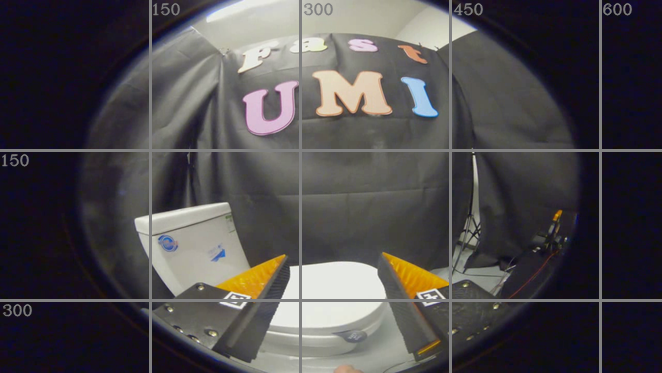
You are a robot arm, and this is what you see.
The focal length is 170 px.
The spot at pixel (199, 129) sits 66.9 cm from the camera.
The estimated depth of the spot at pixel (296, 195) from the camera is 71.7 cm.
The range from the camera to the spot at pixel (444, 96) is 65.5 cm.
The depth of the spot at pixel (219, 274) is 33.6 cm.
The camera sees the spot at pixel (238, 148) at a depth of 75.1 cm.
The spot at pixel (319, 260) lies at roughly 71.1 cm from the camera.
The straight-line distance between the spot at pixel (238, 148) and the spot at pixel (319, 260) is 74.2 cm.
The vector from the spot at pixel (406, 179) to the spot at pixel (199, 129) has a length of 109.8 cm.
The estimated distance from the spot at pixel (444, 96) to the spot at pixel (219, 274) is 131.3 cm.
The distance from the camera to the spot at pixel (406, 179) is 67.6 cm.
